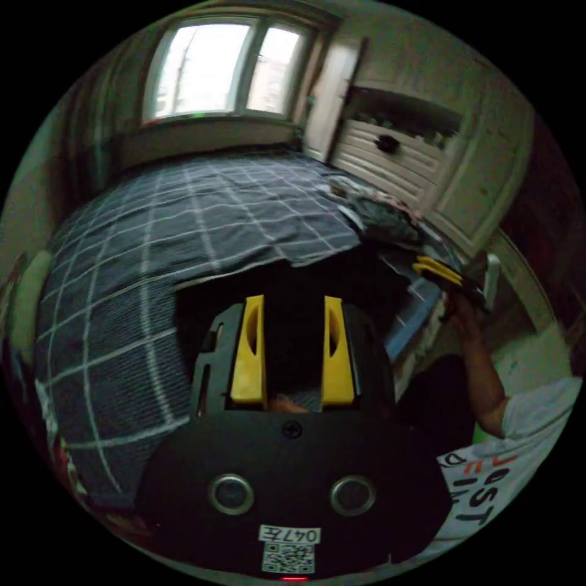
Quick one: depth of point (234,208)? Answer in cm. The distance between the lens and point (234,208) is 97.2 cm.
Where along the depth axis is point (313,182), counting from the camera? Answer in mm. The camera is separated from point (313,182) by 1576 mm.
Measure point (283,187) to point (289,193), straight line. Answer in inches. The estimated distance from point (289,193) to point (283,187) is 6.7 in.
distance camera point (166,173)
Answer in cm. From the viewpoint of this photo, point (166,173) is 129.0 cm away.
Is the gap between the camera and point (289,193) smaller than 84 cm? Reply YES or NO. NO
